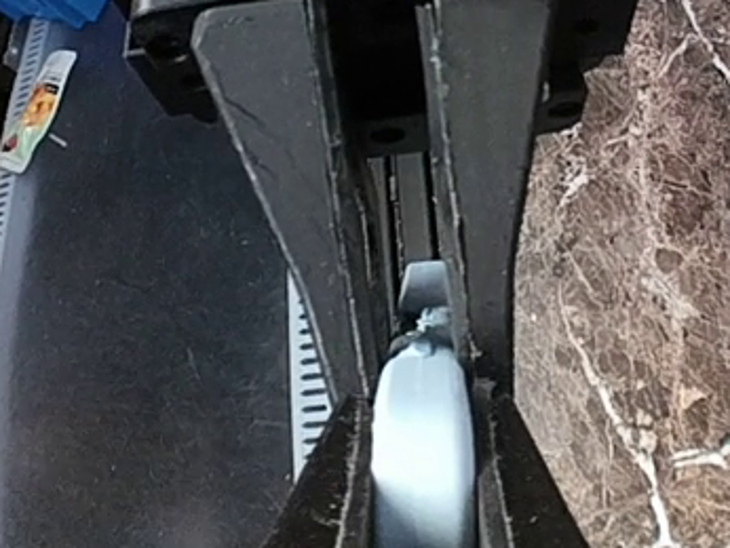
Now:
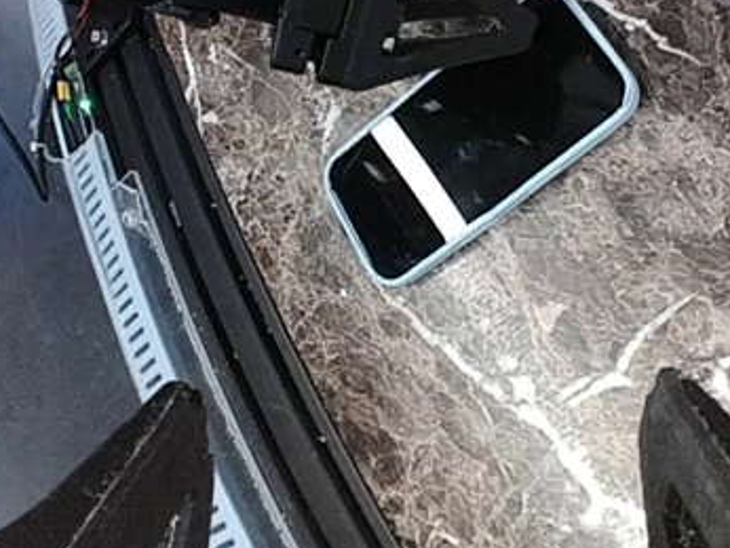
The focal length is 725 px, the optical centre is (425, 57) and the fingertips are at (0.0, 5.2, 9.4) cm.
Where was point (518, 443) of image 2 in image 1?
[626, 479]
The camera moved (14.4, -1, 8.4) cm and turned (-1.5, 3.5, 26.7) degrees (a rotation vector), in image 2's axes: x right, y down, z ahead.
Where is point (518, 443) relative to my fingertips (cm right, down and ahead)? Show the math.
Same point in image 1: (626, 479)
Lens distortion: too large to triangulate
Depth by eye: about 28.1 cm
Right of the camera: about 4.0 cm
Down from the camera: about 16.7 cm
From the fingertips = (right, down, depth) - fingertips = (4.0, 16.7, 28.1) - (0.0, 5.2, 9.4) = (4.0, 11.5, 18.7) cm
If I closed now, would that point be between the fingertips? no
